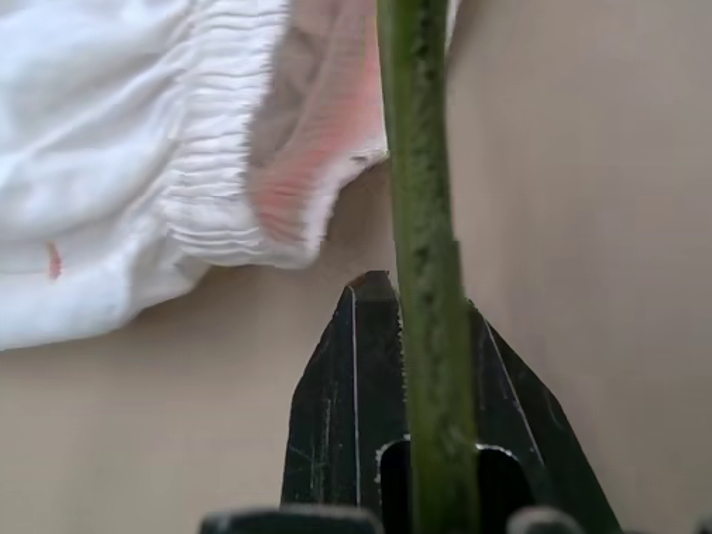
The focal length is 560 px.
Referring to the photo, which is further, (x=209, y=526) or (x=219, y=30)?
(x=219, y=30)

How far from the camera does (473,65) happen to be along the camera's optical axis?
0.153 meters

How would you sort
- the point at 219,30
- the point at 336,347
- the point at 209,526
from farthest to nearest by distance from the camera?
the point at 219,30 > the point at 336,347 > the point at 209,526

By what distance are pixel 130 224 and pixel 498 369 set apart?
0.311ft

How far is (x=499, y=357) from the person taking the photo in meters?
0.071

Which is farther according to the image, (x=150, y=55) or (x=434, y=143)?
(x=150, y=55)

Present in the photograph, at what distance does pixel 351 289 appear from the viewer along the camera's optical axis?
8.2cm

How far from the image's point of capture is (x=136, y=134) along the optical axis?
5.05 inches

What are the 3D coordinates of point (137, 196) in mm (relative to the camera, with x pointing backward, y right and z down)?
(-127, -50, -16)

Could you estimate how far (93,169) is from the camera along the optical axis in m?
0.130

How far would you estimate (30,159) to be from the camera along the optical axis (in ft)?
0.446

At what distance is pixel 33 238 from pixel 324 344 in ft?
0.335

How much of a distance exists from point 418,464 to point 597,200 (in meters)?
0.110

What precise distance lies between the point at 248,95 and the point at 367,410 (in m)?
0.074

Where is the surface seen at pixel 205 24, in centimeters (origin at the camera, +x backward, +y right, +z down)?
(-11.9, -3.2, -5.2)

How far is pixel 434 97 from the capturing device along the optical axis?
0.060 metres

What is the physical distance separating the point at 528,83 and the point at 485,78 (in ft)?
0.038

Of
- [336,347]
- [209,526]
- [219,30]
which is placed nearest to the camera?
[209,526]

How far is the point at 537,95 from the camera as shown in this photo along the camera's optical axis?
0.150 m

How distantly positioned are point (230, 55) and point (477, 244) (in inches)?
3.01

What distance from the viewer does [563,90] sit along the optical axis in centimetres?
14.9

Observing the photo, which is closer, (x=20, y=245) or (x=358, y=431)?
(x=358, y=431)

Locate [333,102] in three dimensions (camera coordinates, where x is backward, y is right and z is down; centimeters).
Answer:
(-12.1, -0.5, -3.6)
